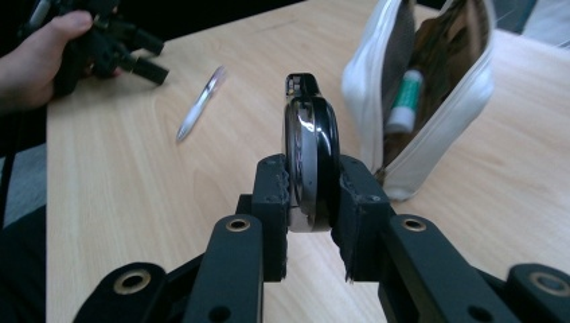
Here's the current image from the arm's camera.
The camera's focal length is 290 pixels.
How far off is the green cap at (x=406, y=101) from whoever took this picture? 27.7 centimeters.
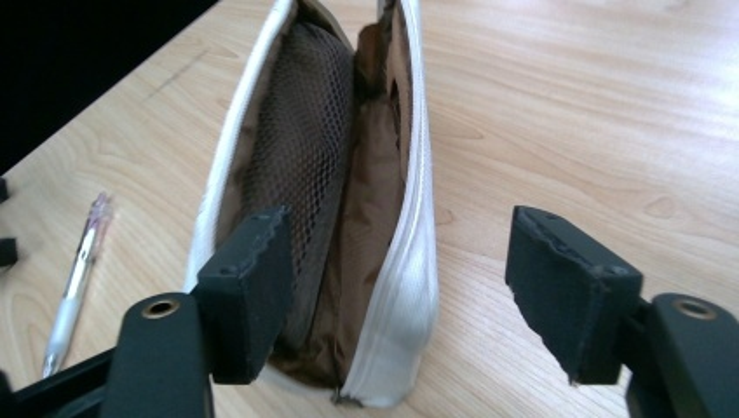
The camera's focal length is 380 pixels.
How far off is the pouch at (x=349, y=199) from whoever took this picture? 21.0 centimeters.
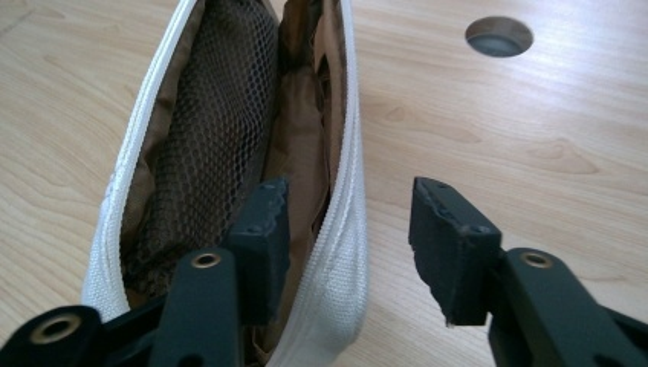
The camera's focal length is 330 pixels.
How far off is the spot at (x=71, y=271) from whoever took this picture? 20.9 centimeters.
